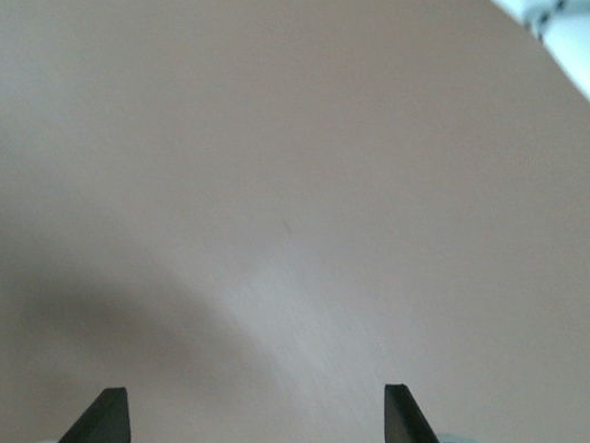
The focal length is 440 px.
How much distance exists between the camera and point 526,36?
38.8 centimetres

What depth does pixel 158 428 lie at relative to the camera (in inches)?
10.78

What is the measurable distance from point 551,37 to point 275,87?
25.4 centimetres

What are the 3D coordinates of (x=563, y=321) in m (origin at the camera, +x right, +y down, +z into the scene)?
(0.215, 0.080, 0.348)

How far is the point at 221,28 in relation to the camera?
328 mm

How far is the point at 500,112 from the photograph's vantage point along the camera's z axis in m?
0.368

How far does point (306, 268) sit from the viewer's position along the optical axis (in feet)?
1.025

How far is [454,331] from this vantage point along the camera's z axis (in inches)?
12.89

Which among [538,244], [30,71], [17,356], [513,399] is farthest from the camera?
[538,244]

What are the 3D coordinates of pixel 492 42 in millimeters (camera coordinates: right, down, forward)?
(169, -153, 379)

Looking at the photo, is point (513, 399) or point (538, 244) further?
point (538, 244)

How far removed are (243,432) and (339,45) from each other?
294 millimetres

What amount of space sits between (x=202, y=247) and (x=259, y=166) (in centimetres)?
7.2

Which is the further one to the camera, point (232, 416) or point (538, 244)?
point (538, 244)

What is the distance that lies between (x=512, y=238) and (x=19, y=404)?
0.371m

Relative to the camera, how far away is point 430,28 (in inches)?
14.48

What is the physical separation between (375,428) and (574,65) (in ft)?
1.155

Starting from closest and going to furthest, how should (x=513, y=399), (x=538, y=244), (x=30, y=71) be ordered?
1. (x=30, y=71)
2. (x=513, y=399)
3. (x=538, y=244)

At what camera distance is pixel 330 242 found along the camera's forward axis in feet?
1.047

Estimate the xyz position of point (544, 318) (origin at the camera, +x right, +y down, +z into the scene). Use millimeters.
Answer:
(198, 77, 345)

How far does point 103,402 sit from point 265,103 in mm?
243

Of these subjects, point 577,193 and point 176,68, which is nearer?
point 176,68

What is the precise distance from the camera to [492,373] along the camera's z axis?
1.077ft
